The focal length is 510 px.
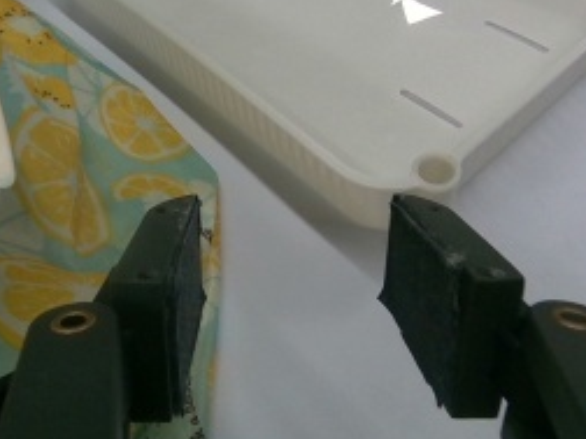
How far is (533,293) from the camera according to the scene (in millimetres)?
190

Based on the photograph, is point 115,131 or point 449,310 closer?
point 449,310

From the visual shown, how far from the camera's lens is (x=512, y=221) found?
0.207 m

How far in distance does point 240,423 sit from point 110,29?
253 millimetres

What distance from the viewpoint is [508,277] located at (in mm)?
75

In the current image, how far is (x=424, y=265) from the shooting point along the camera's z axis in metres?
0.088

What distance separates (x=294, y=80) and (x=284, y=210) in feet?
0.260

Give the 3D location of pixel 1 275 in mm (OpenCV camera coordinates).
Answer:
(-91, 17, 152)

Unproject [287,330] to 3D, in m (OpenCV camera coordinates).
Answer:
(-0.002, 0.043, 0.196)

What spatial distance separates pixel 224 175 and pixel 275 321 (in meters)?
0.079

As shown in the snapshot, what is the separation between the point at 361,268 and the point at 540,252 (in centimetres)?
6.8

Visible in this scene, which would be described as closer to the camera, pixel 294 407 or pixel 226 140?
pixel 294 407

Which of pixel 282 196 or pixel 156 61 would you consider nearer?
pixel 282 196

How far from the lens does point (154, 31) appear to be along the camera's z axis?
0.819ft

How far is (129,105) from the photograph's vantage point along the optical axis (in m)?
0.221

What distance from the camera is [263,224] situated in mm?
223

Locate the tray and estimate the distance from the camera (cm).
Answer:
[424, 161], 18.1 cm

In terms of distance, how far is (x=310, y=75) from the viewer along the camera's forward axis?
264mm
